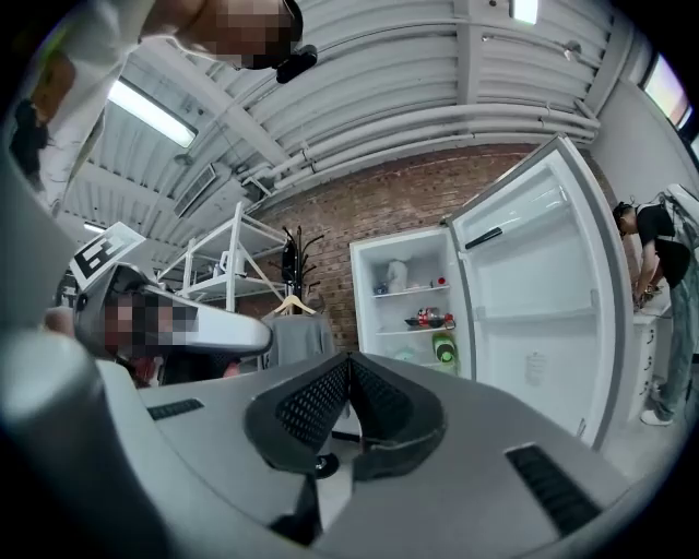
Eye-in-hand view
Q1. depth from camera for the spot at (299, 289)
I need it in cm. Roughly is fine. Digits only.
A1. 103

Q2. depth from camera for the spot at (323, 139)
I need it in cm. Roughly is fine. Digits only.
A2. 141

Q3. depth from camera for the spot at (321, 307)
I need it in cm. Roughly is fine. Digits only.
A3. 100

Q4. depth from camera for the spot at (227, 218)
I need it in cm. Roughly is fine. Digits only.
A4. 212

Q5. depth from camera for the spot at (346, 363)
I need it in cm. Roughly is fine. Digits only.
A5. 10

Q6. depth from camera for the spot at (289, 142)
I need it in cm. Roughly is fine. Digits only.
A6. 142

